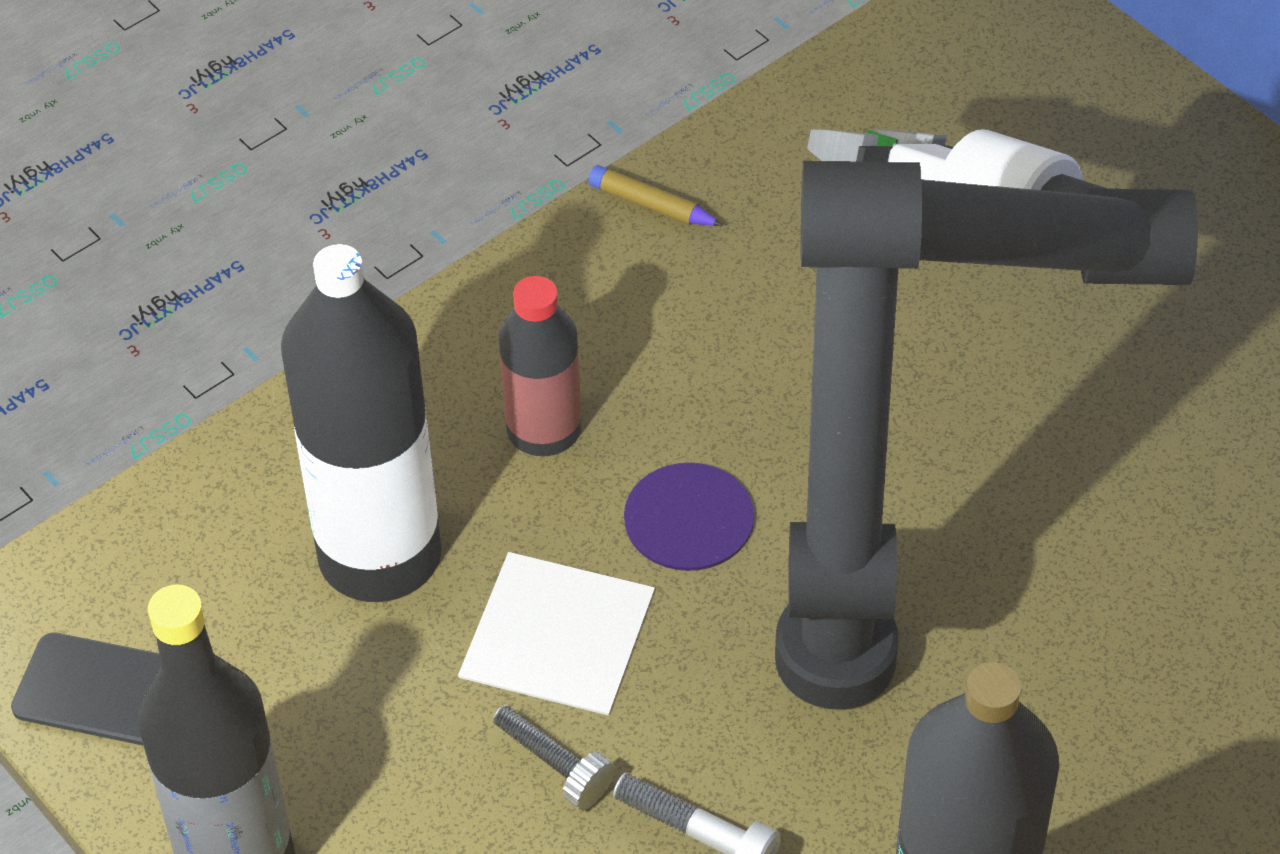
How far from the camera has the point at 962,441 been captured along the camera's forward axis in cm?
214.3

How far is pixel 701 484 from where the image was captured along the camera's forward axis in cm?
211.7

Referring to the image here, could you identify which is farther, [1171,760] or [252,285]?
[252,285]

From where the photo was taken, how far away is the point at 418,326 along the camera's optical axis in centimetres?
221.7

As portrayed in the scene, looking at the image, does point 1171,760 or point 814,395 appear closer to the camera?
point 814,395

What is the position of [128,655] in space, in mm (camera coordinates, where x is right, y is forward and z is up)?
(-352, 2029, -157)

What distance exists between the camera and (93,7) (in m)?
3.299

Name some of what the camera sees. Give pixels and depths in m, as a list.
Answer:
- bolt [696, 819]: 1.920 m

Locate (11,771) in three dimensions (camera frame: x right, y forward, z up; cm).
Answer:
(-42.7, 200.3, -23.4)

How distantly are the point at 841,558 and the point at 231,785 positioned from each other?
415 mm

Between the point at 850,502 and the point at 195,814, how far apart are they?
1.483ft

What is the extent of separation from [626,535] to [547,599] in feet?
0.259

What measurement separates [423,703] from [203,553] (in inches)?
8.10

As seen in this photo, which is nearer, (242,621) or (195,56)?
(242,621)

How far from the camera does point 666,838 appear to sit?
1944mm

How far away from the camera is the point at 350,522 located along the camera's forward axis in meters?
1.990

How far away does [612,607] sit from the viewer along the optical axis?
2054 mm

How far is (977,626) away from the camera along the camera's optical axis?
204.4 cm
